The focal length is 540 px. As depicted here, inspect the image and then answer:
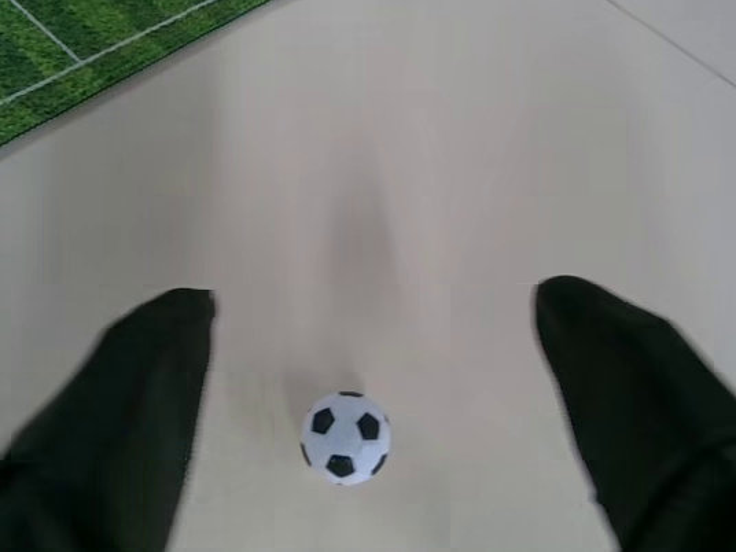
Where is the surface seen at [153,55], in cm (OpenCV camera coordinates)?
(-8.3, -8.5, 20.5)

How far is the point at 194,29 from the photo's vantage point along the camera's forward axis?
8.49 inches

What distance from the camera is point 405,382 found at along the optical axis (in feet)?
0.546

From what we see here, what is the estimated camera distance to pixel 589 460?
0.084m

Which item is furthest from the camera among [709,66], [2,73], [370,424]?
[709,66]

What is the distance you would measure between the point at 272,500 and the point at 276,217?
0.089 meters

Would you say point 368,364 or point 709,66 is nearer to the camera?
point 368,364

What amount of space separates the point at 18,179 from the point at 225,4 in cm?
11.3

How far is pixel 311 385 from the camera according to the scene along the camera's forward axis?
0.526 ft

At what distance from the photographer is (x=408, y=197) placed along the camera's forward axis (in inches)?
7.80

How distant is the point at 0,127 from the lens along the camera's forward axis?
6.98 inches

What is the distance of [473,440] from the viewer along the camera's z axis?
160 millimetres

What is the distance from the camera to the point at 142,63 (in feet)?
0.663

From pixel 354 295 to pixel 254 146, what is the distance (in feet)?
0.222

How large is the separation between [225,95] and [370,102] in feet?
0.185

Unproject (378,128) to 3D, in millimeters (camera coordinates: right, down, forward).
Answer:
(4, -58, 210)

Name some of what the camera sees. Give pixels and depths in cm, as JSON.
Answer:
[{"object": "soccer ball", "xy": [346, 440], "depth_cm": 13.7}]

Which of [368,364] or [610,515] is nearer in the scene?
[610,515]
